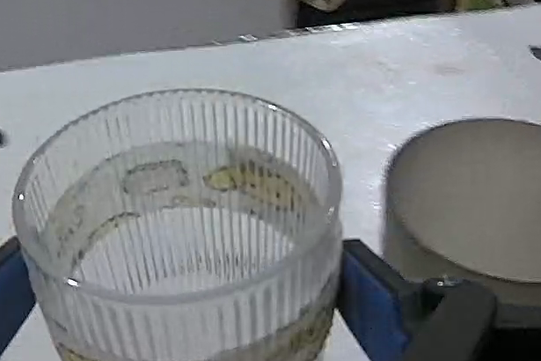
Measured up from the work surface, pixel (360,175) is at 0.0 centimeters.
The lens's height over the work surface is 22.3 centimeters.
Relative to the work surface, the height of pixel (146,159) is 13.8 centimeters.
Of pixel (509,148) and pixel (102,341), pixel (102,341) is higher.
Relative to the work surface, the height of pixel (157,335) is 13.5 centimeters.
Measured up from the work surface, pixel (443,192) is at 11.1 centimeters.
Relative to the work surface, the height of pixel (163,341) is 13.4 centimeters.
